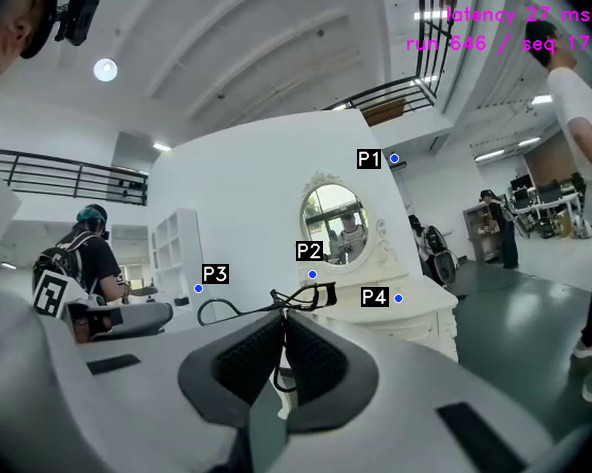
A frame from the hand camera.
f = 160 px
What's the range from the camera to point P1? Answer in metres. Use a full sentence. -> The camera sees point P1 at a depth of 2.8 m.
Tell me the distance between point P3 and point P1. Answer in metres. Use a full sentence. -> In the real scene, point P3 and point P1 are separated by 3.9 m, point to point.
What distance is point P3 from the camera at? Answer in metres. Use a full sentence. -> Relative to the camera, point P3 sits at a depth of 1.6 m.
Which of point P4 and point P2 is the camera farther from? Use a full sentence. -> Depth comparison of point P4 and point P2: the farther is point P2.
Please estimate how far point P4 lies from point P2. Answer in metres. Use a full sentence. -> The straight-line distance between point P4 and point P2 is 0.6 m.
